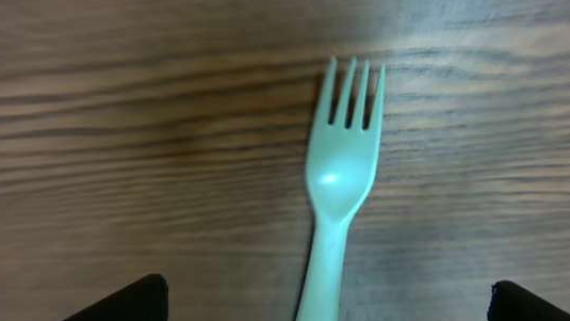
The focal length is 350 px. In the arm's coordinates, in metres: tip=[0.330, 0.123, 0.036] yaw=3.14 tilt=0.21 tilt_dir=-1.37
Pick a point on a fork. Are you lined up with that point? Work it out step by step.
Fork: at (342, 173)
Spot straight below the gripper: (333, 234)
Error right in the picture ~ 0.003 m
Error up in the picture ~ 0.025 m
Picture right, in the arm's axes = (cos(yaw), sin(yaw)) = (cos(3.14), sin(3.14)) = (-1.000, 0.002)
Picture up, in the arm's axes = (-sin(yaw), cos(yaw)) = (-0.002, -1.000)
Move = error right * picture right + error up * picture up = 0.003 * (-1.000, 0.002) + 0.025 * (-0.002, -1.000) = (-0.003, -0.025) m
New position = tip + move = (0.330, 0.123) + (-0.003, -0.025) = (0.327, 0.098) m
Distance to move = sqrt((-0.003)**2 + (-0.025)**2) = 0.025 m
Lined up (within 0.02 m)? 0.025 >= 0.02, so no
